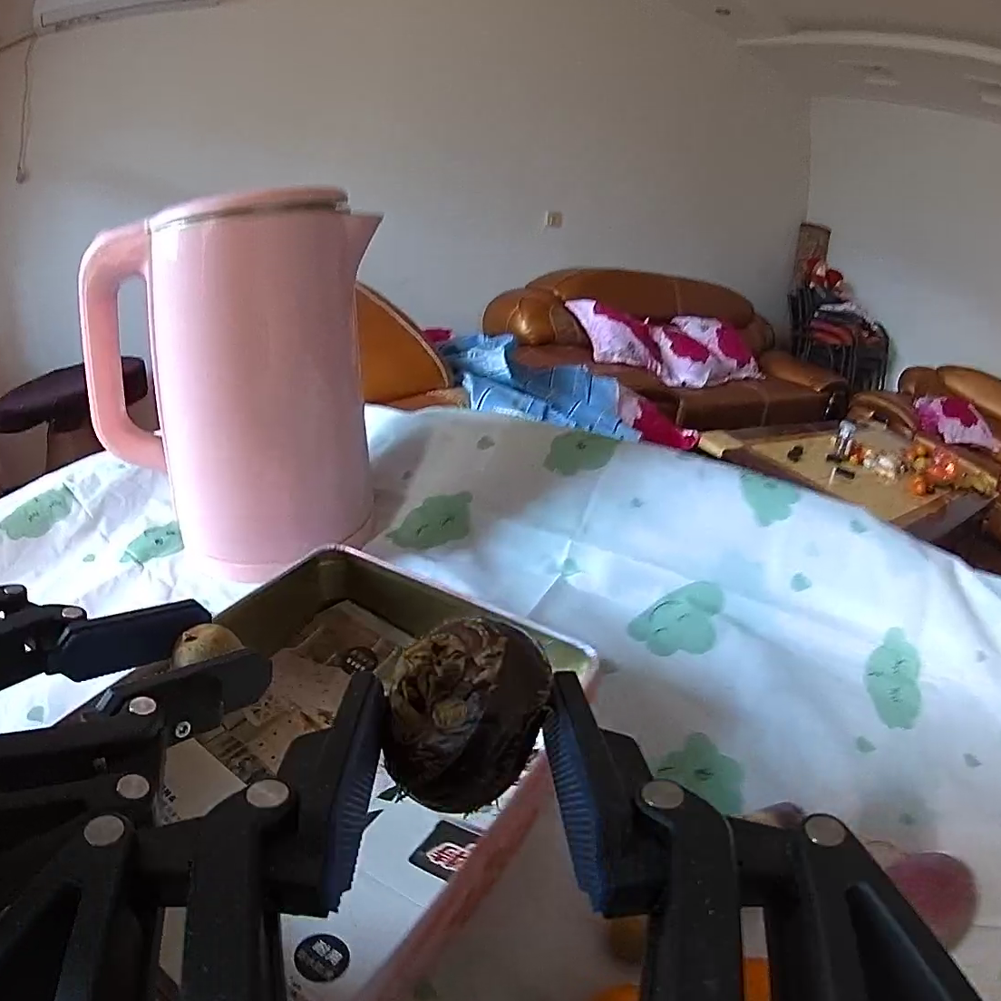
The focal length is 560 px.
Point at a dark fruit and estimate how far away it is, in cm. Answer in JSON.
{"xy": [467, 728], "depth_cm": 9.8}
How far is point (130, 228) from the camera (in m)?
0.25
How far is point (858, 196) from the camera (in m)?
2.75
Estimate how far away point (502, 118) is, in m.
2.13
